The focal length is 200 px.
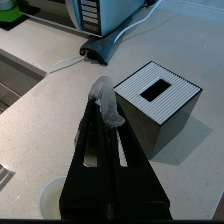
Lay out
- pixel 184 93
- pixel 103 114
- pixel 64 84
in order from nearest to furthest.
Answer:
pixel 103 114 → pixel 184 93 → pixel 64 84

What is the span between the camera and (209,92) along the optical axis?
62.7 cm

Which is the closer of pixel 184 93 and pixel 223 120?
pixel 184 93

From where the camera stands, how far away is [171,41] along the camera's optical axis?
2.573ft

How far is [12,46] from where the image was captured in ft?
2.661

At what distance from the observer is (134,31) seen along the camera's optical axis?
83.6 centimetres

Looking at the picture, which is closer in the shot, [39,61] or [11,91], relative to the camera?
[39,61]

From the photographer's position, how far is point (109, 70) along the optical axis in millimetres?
699

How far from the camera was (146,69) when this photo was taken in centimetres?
47.3

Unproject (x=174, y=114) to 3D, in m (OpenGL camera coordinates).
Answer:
(0.116, -0.004, -0.399)

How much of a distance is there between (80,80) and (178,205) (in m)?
0.454

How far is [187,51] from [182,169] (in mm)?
443

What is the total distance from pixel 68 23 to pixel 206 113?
1.976 ft

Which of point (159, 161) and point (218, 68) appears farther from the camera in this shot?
point (218, 68)

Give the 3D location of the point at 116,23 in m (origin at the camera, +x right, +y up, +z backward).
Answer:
(0.015, 0.342, -0.790)

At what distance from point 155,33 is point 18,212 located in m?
0.761

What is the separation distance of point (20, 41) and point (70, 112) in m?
0.471

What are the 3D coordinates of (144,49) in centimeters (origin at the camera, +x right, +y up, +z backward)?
(11.4, 23.0, -76.2)

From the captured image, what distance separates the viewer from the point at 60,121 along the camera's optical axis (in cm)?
57.4

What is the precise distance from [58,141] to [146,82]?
274 mm

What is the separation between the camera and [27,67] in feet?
2.524

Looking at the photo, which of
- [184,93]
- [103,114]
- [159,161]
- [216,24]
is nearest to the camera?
[103,114]

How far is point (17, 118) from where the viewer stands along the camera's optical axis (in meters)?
0.581
